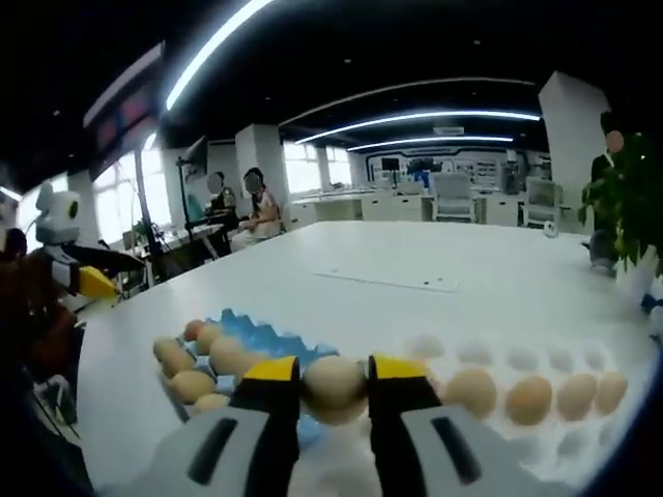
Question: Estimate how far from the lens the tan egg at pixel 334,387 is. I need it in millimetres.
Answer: 88mm or so.

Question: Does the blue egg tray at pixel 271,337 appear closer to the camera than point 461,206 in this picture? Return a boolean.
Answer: True

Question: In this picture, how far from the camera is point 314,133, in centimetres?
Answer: 504.0cm, roughly.

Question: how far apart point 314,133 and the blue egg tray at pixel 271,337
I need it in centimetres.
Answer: 586.6cm or so.

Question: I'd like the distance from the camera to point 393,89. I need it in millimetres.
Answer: Maybe 2861mm.

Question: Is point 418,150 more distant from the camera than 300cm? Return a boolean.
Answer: True

